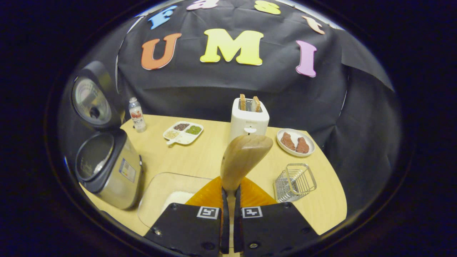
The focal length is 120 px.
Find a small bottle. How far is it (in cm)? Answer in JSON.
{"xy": [135, 111], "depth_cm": 39.2}
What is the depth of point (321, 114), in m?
0.669
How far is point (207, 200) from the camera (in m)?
0.085
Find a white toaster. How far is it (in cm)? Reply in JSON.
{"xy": [248, 121], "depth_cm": 34.3}
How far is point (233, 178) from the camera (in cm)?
9.5
